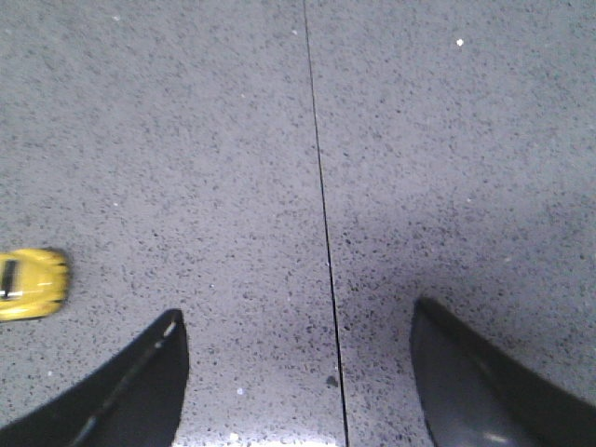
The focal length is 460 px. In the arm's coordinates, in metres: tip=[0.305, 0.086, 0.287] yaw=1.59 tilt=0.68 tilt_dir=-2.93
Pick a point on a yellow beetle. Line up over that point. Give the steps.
Yellow beetle: at (33, 274)
Where the gripper would land: (351, 350)
Error right in the picture ≈ -0.198 m
Error up in the picture ≈ 0.051 m
Picture right, in the arm's axes = (cos(yaw), sin(yaw)) = (cos(1.59), sin(1.59)) = (-0.019, 1.000)
Picture up, in the arm's axes = (-sin(yaw), cos(yaw)) = (-1.000, -0.019)
Move = error right · picture right + error up · picture up = -0.198 · (-0.019, 1.000) + 0.051 · (-1.000, -0.019) = (-0.047, -0.199) m
Goal = tip + move = (0.305, 0.086) + (-0.047, -0.199) = (0.258, -0.113) m
Length of the move = √((-0.047)² + (-0.199)²) = 0.204 m
Lined up already (within 0.02 m)? 0.204 ≥ 0.02, so no
